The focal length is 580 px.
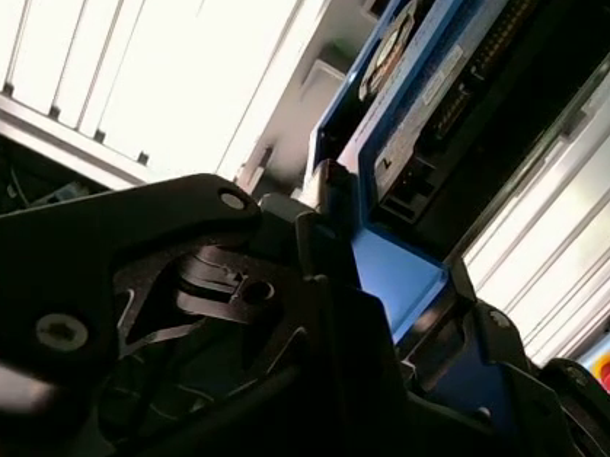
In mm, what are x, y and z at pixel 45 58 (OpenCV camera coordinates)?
(-205, -134, 472)

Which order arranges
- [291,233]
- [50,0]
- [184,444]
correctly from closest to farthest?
1. [184,444]
2. [291,233]
3. [50,0]

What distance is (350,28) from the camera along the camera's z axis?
433 mm

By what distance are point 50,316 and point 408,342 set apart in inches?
3.39

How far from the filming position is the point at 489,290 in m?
0.531

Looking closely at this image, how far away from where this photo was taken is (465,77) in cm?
12.3

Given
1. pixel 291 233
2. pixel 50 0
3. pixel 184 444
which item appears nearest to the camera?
pixel 184 444

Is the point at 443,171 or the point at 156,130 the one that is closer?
the point at 443,171

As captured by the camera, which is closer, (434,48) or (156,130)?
(434,48)

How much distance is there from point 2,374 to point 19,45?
47.5 cm

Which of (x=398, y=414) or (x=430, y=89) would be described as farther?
(x=430, y=89)

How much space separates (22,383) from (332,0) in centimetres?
41.0

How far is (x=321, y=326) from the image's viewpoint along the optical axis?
88 millimetres

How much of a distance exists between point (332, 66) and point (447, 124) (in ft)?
0.972

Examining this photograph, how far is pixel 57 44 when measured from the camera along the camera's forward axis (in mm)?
466

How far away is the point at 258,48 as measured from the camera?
452 mm

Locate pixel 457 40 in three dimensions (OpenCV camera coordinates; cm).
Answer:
(3.4, -4.2, 12.9)

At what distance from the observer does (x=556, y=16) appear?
11.3 centimetres

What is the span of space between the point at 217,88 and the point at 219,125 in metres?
0.031

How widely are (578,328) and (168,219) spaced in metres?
0.539

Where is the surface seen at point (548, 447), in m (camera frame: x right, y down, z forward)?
(0.038, 0.034, 0.086)

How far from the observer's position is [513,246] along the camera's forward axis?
0.509 metres

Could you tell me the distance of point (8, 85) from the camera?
1.593 feet
